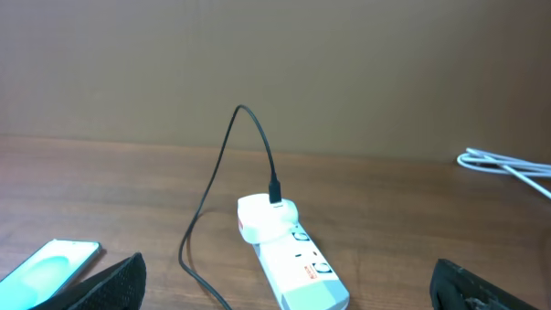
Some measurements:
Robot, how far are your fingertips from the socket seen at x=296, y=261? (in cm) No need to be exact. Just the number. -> 24
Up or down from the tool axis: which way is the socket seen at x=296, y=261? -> down
